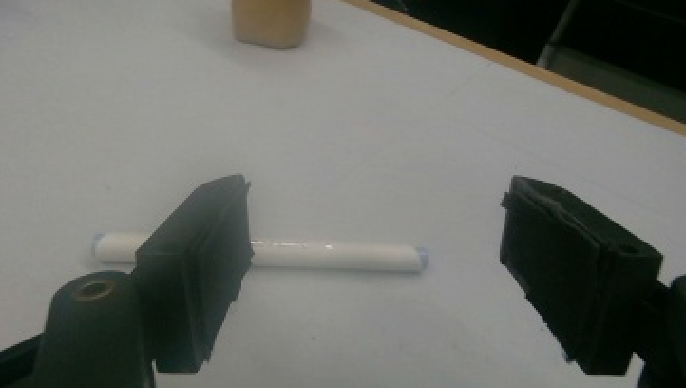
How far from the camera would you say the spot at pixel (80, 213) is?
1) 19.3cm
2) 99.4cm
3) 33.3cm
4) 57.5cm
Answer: 1
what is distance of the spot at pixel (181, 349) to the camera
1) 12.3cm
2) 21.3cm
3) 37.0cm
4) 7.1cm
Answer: 4
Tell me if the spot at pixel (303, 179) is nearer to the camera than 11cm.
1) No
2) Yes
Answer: 1
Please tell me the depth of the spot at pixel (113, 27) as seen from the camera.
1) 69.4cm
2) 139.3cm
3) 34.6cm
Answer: 3
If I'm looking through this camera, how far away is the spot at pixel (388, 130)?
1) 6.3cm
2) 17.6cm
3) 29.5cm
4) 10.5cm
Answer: 3
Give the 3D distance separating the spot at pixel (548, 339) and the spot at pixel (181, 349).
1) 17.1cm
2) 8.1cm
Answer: 1
